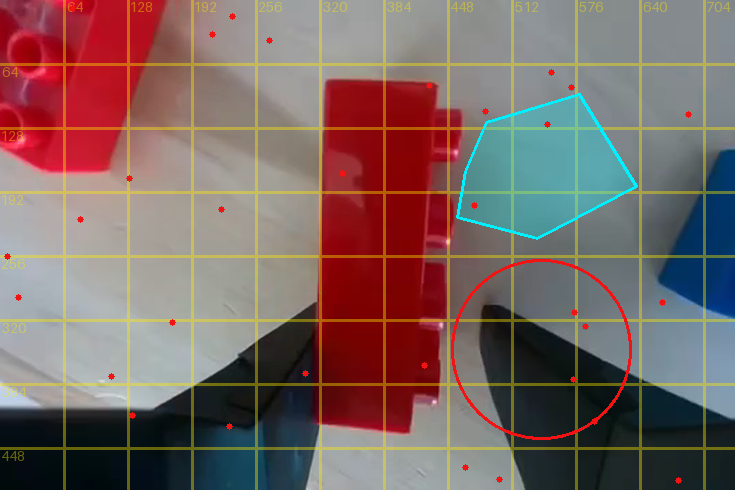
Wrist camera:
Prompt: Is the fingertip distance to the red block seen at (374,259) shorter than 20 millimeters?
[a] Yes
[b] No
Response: [b]

